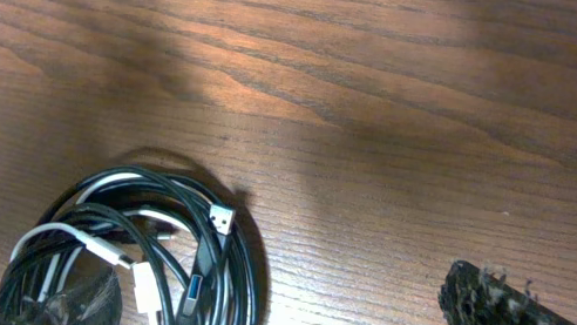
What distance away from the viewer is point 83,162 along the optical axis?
0.220 metres

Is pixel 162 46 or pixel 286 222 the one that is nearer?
pixel 286 222

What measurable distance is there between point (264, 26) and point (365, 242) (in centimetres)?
12.9

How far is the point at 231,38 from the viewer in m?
0.216

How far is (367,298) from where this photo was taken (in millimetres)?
186

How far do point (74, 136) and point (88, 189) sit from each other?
1.83 inches

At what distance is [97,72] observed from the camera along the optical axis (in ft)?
0.745

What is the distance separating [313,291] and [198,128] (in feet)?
0.350

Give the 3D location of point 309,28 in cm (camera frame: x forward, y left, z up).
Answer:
(21.0, -1.1, 7.3)

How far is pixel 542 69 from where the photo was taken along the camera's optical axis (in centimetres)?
18.9

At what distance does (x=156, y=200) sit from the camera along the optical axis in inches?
8.03

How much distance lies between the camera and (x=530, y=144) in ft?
0.606

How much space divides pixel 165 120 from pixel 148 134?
0.013 meters

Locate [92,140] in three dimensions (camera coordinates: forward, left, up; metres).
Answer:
(0.221, 0.117, 0.013)

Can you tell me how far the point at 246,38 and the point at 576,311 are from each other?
8.22 inches

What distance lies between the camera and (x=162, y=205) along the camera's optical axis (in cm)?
20.2

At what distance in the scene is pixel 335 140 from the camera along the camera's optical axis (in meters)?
0.199

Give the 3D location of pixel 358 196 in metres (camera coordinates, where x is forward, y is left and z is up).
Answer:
(0.193, -0.035, -0.017)

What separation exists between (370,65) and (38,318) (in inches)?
7.09

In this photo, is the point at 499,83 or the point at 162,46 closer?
the point at 499,83
